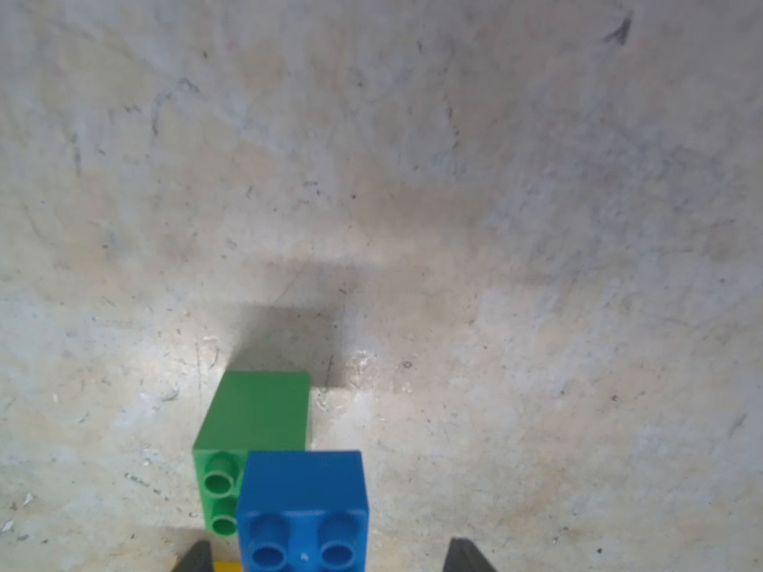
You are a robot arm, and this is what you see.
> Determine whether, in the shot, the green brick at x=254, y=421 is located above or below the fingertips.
above
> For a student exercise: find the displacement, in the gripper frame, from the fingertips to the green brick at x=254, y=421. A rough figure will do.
3 centimetres left; 1 centimetre up; 3 centimetres forward
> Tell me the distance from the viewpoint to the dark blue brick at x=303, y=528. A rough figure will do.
10 centimetres
